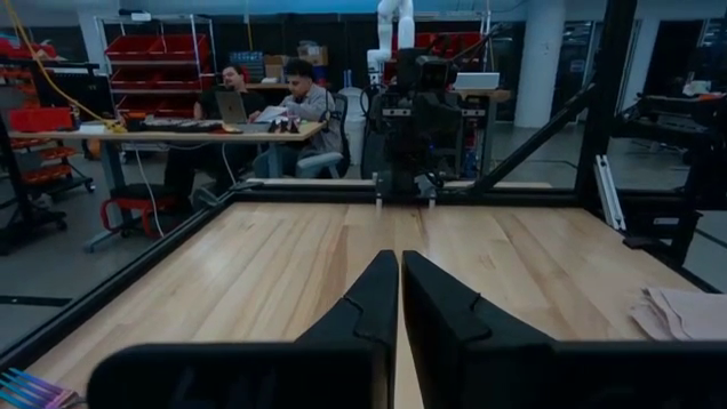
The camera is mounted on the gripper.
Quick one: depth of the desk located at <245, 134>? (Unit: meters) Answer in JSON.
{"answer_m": 2.13}

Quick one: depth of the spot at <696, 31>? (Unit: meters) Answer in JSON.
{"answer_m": 4.33}

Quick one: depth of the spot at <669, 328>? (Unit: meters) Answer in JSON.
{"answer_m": 0.36}

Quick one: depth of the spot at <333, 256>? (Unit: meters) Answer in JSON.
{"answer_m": 0.55}

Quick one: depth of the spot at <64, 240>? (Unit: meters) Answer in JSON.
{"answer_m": 2.80}

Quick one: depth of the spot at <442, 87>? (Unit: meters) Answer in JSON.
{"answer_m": 0.59}

